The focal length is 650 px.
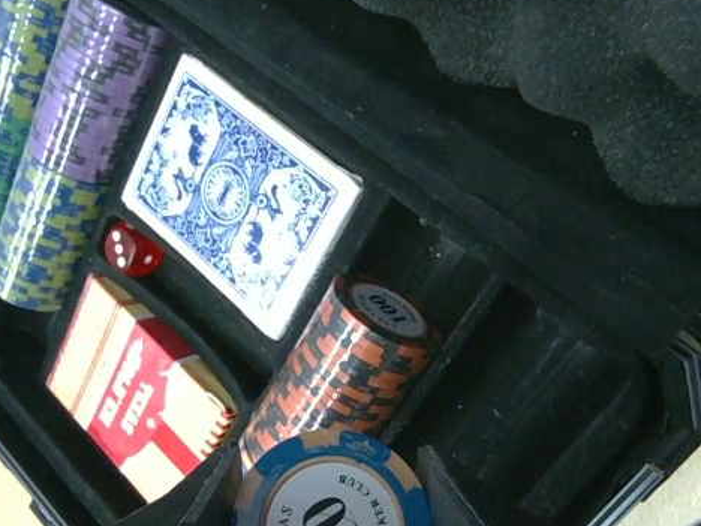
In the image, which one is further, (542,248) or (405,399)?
(405,399)

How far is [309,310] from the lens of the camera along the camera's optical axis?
22.5 cm

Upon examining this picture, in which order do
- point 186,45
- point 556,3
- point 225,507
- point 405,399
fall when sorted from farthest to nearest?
point 186,45, point 405,399, point 556,3, point 225,507

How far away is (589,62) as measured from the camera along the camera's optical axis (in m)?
0.13

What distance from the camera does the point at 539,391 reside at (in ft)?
0.67

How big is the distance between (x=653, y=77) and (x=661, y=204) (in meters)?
0.03

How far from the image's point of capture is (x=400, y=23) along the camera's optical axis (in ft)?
0.56

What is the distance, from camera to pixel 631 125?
14.0 cm

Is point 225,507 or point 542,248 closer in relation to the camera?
point 225,507

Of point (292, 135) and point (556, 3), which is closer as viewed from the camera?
point (556, 3)

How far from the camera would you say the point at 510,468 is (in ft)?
0.69

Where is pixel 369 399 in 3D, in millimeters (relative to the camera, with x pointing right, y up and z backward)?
(6, -42, -198)

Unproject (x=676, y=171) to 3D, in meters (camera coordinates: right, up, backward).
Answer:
(0.068, 0.019, -0.138)

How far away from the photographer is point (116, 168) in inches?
10.46

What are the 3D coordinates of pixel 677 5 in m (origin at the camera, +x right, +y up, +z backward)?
(0.052, 0.041, -0.106)

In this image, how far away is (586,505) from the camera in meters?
0.17

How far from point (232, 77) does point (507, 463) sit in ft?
0.53

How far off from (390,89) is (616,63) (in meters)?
0.05

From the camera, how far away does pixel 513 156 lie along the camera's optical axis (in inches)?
5.92

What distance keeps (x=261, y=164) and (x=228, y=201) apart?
0.02 metres

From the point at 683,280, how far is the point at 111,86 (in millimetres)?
205

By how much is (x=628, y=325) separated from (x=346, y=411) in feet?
0.29

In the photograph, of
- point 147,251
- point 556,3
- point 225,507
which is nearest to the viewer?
point 225,507
